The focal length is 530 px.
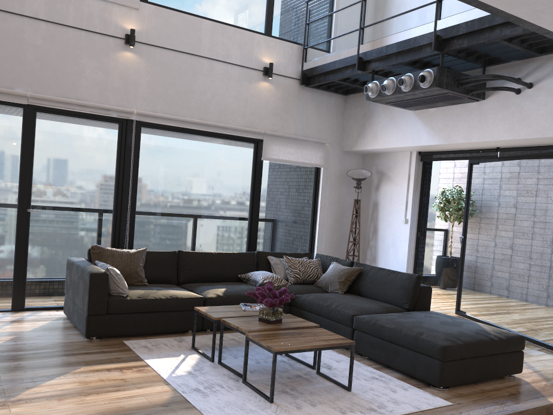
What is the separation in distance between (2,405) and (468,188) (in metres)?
5.85

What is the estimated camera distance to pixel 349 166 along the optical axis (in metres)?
7.36

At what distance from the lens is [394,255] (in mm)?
6848

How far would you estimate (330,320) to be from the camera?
4934mm

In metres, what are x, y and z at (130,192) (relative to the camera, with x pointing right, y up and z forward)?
(-1.59, 0.16, 5.79)

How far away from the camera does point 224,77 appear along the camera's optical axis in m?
6.29

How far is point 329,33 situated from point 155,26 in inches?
80.4

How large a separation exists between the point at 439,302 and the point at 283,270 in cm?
315

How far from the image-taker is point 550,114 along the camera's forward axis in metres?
4.78

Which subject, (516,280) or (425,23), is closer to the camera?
(425,23)

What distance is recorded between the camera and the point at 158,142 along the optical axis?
599 centimetres

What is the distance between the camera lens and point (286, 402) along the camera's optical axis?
11.0 feet

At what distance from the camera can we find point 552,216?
5.55 m

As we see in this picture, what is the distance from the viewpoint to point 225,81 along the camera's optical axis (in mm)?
6304

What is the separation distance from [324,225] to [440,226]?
399cm

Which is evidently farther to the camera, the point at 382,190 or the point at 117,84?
the point at 382,190

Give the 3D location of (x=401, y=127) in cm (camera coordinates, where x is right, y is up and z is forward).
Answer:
(149, 95, 634)

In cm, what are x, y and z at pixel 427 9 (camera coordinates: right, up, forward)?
(144, 188, 512)

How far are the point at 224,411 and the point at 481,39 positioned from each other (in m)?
3.72

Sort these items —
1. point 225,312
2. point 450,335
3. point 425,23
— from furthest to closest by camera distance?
point 425,23, point 225,312, point 450,335

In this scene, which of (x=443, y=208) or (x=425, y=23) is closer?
(x=425, y=23)

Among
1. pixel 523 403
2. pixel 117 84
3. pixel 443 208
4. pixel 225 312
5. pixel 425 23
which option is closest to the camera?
pixel 523 403

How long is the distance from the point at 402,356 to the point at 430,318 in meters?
0.59
